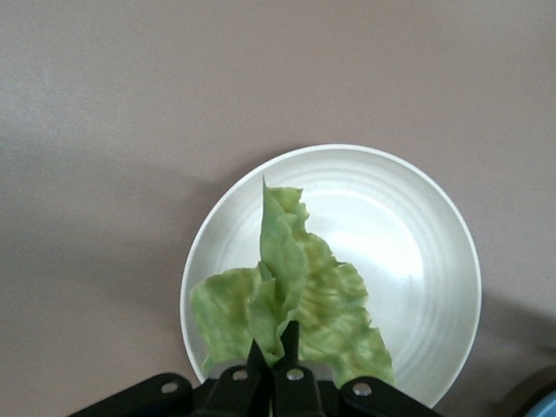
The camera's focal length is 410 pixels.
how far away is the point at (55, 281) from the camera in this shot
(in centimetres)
Maybe 25.9 centimetres.
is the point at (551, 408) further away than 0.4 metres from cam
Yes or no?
no
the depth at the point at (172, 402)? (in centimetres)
I'd say 11.0 centimetres.
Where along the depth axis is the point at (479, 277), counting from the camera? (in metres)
0.256 metres, roughly.
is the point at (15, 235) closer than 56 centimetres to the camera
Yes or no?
yes
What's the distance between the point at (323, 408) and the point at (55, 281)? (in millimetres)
I get 212 millimetres.
